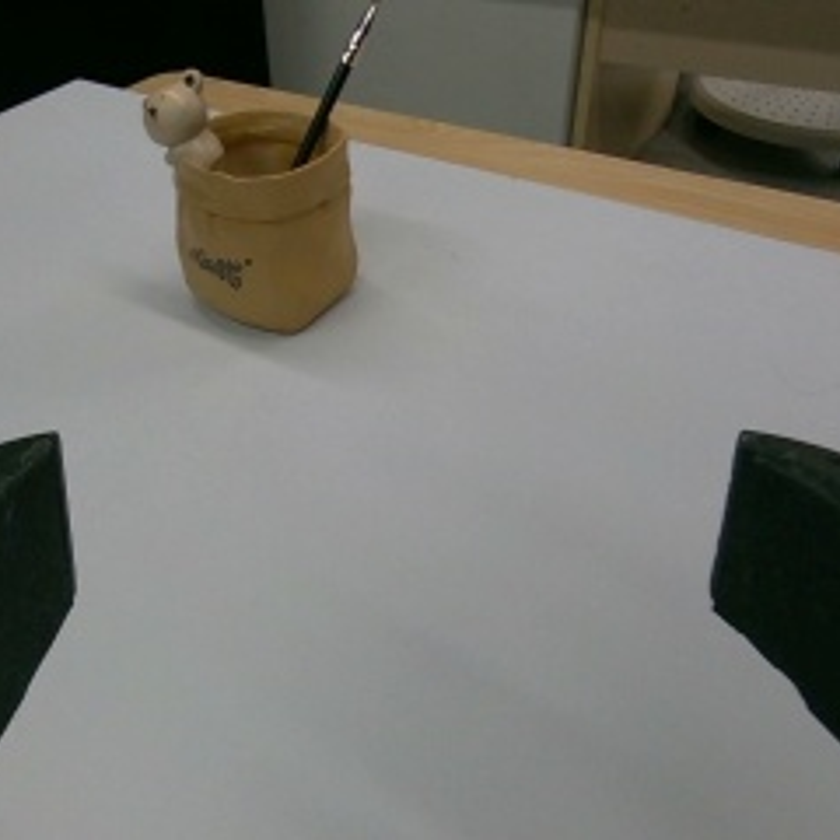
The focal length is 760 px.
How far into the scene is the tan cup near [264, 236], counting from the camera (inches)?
about 12.4 in
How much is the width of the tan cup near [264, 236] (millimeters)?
about 75 mm
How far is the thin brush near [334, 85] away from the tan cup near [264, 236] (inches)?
about 3.1 in
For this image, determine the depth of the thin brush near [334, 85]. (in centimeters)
about 33.2 cm
